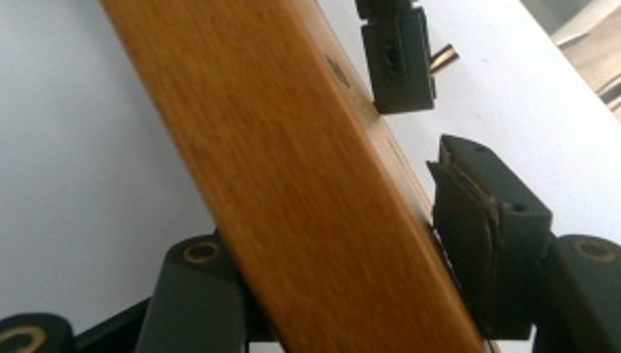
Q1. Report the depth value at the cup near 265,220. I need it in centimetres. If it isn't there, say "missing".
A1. missing

